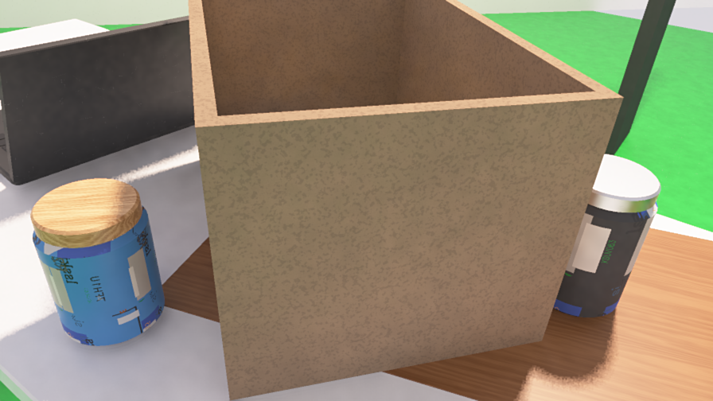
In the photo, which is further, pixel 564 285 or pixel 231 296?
pixel 564 285

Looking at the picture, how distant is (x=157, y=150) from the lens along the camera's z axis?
2.333 ft

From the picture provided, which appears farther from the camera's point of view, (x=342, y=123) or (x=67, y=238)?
(x=67, y=238)

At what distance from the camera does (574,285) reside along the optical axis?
1.524 ft

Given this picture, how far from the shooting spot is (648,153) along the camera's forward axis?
7.546ft

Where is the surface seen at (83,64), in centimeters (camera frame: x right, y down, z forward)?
(-27.8, -13.9, 55.3)

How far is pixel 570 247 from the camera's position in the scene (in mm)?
405

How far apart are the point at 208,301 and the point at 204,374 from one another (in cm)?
8.0

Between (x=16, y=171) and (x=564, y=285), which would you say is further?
(x=16, y=171)

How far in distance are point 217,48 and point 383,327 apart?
391mm

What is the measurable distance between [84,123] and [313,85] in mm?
269

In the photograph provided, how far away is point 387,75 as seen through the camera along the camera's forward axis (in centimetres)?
69.4

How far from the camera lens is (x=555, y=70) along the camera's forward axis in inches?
15.19

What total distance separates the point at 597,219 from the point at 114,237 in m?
0.36

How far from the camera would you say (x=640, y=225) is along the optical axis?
428 mm

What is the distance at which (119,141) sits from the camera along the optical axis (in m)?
0.69

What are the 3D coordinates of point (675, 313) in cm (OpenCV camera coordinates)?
(29.3, 10.4, 49.6)
